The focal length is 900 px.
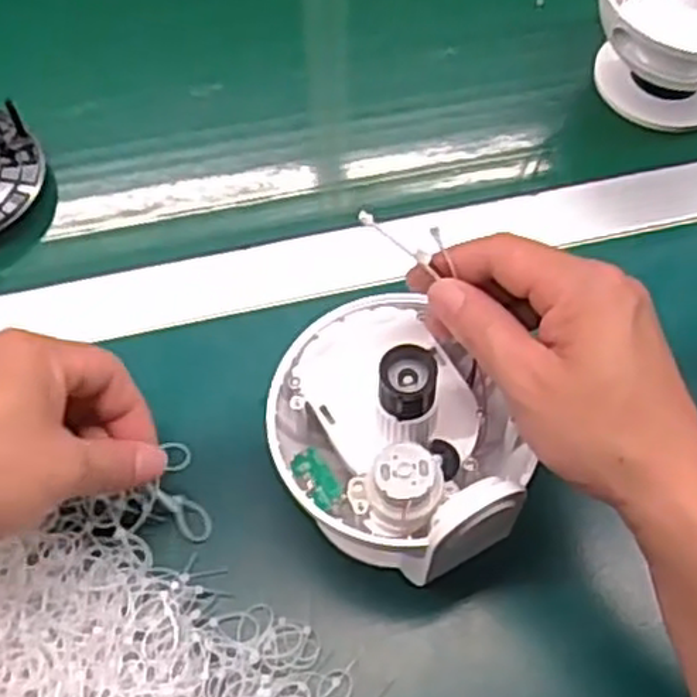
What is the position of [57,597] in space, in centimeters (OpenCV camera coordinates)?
(-12.7, 10.9, 39.8)

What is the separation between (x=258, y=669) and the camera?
39.7cm

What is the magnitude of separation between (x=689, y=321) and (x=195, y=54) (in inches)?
20.33

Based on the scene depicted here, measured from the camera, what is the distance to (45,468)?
34.2 centimetres

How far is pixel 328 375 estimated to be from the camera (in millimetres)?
403

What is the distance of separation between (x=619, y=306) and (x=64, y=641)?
0.268 m

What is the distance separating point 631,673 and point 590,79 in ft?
1.260

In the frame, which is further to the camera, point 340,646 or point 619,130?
point 619,130

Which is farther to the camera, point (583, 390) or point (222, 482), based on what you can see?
point (222, 482)

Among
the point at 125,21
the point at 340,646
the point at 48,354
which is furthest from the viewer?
the point at 125,21

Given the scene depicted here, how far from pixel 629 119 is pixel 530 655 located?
0.354 metres

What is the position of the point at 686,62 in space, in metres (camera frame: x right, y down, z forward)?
(0.192, -0.162, 0.506)

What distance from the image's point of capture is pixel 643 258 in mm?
509

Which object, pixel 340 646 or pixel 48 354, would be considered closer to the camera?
pixel 48 354

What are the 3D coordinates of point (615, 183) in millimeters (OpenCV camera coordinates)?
(190, -118, 632)

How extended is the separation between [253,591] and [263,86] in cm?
55.4

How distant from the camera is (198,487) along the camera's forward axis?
45.0 centimetres

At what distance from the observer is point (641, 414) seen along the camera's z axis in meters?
0.314

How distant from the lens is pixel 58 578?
15.89 inches

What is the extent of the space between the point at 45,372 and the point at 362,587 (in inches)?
6.97

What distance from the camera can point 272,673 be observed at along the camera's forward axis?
0.397m

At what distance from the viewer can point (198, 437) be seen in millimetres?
463

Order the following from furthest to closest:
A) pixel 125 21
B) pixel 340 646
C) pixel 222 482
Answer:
pixel 125 21, pixel 222 482, pixel 340 646
